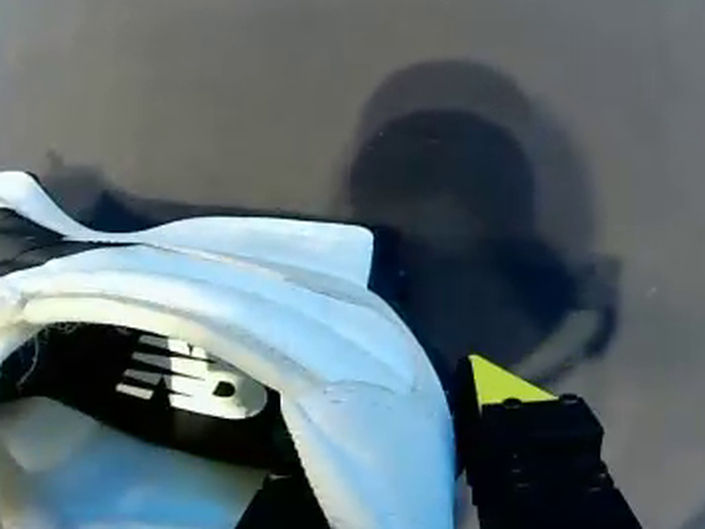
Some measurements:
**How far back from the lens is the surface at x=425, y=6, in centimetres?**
Maybe 14.2 cm.

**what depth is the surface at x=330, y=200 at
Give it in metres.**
Estimated at 0.161 m.

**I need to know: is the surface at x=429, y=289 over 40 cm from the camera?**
No.

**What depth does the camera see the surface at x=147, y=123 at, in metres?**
I'd estimate 0.172 m.

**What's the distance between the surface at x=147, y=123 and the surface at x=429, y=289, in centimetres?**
Best guess: 14.8 cm.

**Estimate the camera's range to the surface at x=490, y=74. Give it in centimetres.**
Its depth is about 14.2 cm.

